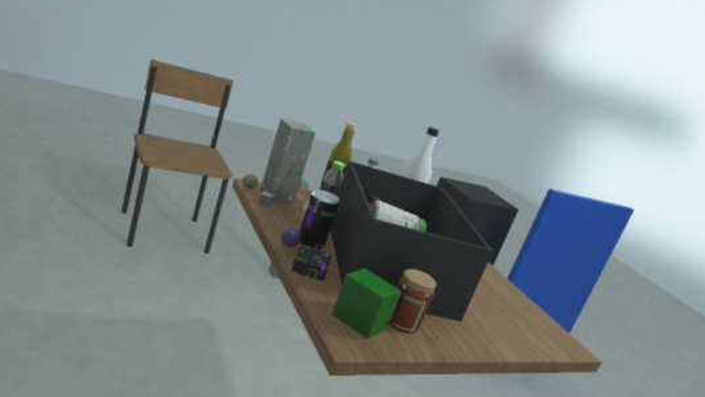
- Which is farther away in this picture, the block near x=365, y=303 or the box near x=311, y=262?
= box
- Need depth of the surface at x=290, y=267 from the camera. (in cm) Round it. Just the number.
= 114
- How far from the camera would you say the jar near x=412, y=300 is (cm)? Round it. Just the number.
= 101
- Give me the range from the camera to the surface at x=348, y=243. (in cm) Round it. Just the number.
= 118
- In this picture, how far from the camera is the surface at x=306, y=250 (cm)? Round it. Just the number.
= 118
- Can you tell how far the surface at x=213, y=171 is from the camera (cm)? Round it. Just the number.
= 282
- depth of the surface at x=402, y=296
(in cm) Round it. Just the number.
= 102
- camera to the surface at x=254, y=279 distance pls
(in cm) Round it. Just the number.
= 290
